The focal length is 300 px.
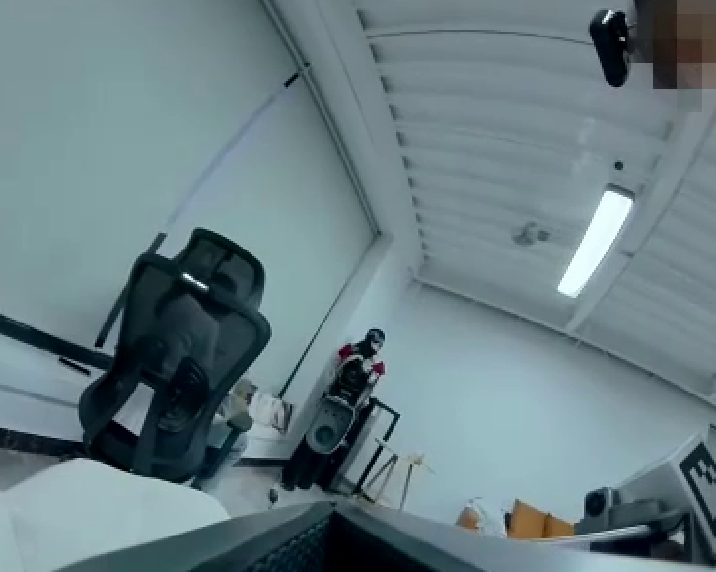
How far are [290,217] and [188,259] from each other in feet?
4.45

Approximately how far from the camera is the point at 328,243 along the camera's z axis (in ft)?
8.49

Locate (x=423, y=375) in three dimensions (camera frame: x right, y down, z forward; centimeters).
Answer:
(75.6, 99.7, 325.3)

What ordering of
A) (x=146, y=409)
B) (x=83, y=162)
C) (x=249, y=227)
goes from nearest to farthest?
(x=146, y=409) < (x=83, y=162) < (x=249, y=227)

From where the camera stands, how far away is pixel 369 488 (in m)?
2.52

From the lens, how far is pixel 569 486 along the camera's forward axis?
2307mm

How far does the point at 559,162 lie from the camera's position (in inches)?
75.63

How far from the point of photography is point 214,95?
140.2 cm

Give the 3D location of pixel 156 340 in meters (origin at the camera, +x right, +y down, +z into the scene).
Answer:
(-0.634, 0.145, 0.811)

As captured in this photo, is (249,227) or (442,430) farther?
(442,430)

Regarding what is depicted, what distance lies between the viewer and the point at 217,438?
960mm

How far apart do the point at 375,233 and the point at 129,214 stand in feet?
7.88

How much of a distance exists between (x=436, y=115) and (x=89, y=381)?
2700 mm

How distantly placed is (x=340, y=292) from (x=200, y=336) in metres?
2.17

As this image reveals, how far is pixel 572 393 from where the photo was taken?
9.184 ft

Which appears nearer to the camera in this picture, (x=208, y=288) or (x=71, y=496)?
(x=71, y=496)

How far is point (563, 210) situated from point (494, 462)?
246.2 cm

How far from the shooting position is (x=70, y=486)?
0.871ft

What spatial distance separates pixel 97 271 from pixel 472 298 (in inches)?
140.56

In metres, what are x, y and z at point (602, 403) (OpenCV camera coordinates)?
(2.763, 1.128, 2.664)

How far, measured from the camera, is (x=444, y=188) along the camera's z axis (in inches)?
108.27

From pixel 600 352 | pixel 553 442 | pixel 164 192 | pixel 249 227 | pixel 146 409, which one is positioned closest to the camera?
pixel 146 409

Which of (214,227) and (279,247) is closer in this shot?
(214,227)
